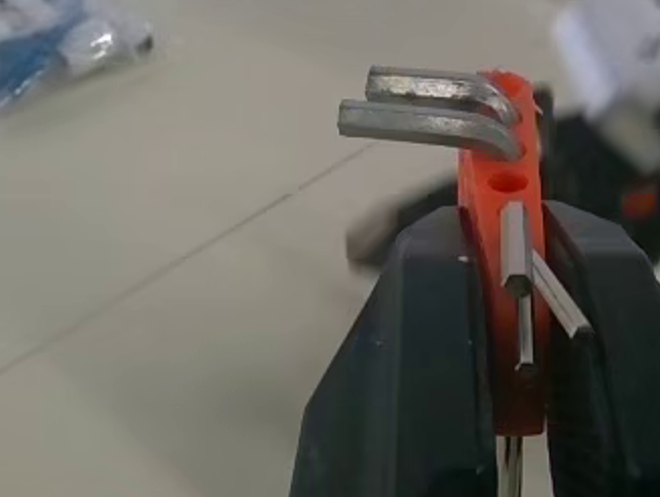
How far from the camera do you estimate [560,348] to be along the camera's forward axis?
0.07m

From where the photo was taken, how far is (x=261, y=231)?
0.39 metres

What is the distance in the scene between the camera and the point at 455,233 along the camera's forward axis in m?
0.08

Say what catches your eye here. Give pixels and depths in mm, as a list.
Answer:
- hex key holder (501, 168): 88 mm

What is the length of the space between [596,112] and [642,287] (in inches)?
6.76

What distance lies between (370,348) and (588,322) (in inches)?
0.76

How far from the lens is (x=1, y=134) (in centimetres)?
43.7

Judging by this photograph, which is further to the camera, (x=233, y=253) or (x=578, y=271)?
(x=233, y=253)

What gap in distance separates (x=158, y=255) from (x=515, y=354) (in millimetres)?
307

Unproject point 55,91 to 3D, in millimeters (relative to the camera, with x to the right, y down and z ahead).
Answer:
(-158, -91, 476)

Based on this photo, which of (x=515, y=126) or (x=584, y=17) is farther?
(x=584, y=17)

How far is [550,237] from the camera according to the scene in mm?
83

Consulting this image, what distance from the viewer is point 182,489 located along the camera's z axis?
10.89 inches

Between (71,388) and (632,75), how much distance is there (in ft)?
0.73

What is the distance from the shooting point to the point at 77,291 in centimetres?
34.8

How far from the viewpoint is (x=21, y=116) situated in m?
0.45

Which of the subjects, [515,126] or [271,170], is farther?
[271,170]

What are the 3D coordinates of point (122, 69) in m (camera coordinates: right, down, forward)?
(-0.128, -0.112, 0.505)
